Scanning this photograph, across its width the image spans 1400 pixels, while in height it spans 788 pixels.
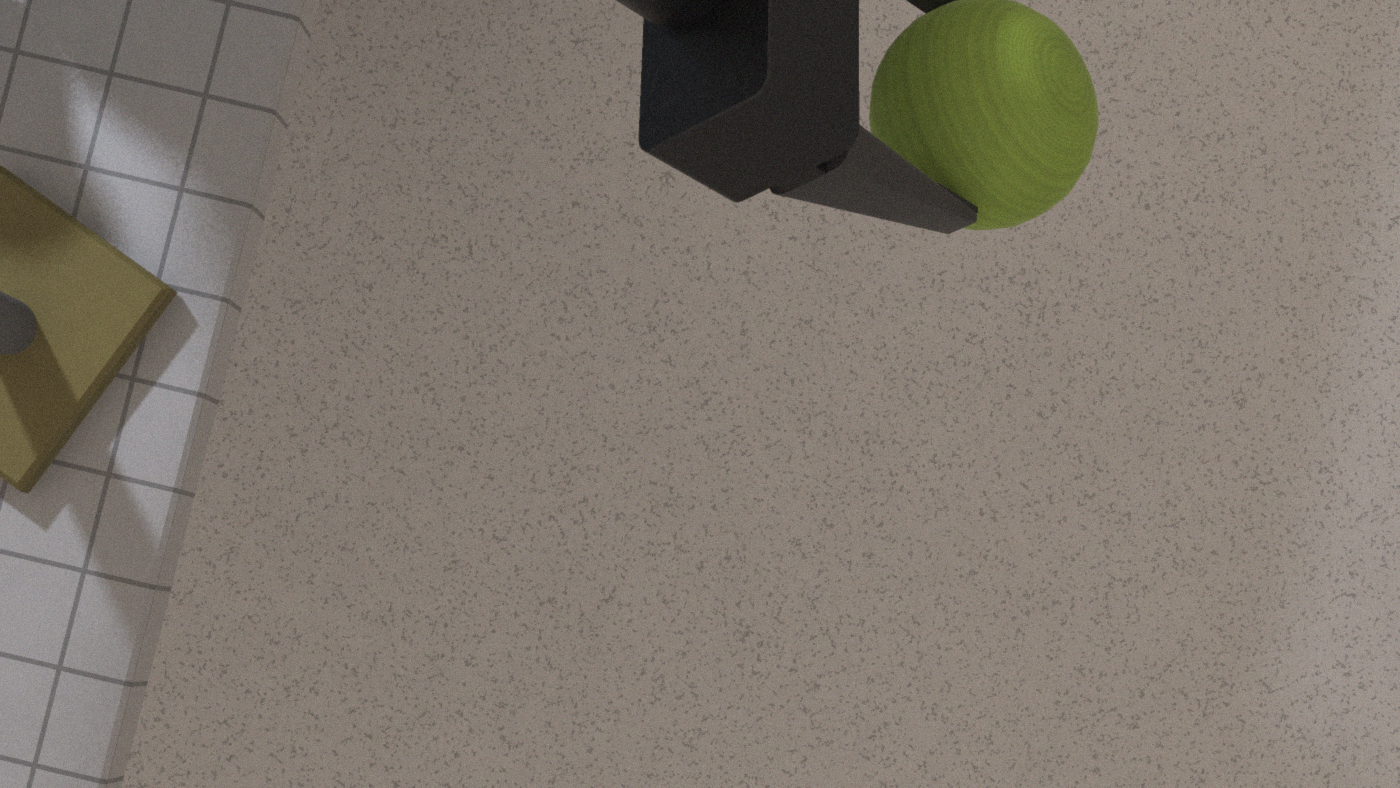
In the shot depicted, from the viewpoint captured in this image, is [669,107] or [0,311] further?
[0,311]

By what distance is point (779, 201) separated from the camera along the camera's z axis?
64.48 inches

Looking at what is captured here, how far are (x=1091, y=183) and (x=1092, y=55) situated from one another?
79mm

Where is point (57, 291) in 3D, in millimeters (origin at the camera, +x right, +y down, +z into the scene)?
(-209, -33, 874)

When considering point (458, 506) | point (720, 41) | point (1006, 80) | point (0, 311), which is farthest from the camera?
point (458, 506)

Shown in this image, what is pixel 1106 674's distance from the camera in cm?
161.2

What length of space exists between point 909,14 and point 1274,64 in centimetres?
22.5

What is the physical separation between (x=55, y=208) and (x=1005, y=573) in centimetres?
85.5

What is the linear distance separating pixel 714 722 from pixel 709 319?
243 millimetres

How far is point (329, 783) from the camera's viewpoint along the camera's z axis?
1.61 m

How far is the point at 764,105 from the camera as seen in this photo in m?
0.69

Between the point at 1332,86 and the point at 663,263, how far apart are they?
423 millimetres

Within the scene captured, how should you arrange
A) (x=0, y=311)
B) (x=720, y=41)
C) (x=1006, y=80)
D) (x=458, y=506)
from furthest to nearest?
(x=458, y=506), (x=0, y=311), (x=1006, y=80), (x=720, y=41)

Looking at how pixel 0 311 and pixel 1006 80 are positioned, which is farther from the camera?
pixel 0 311

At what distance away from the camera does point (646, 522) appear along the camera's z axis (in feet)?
5.32

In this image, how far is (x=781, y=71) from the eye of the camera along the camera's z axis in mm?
694

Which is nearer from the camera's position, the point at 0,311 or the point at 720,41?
the point at 720,41

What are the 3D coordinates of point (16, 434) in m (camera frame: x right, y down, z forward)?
(-0.221, 0.013, 0.870)

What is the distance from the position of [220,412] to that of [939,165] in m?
0.93

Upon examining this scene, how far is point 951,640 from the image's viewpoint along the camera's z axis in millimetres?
1614

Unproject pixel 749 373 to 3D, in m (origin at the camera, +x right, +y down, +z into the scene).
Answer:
(0.030, -0.012, 1.628)

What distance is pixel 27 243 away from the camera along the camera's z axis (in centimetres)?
87.6

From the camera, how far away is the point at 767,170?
2.367 feet
